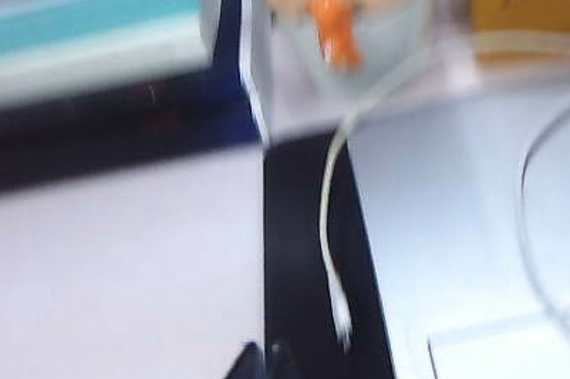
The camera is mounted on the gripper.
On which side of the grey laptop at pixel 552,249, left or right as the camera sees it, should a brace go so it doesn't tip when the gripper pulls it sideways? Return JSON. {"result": "left"}
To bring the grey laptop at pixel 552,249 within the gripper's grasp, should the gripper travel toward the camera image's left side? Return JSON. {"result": "no"}
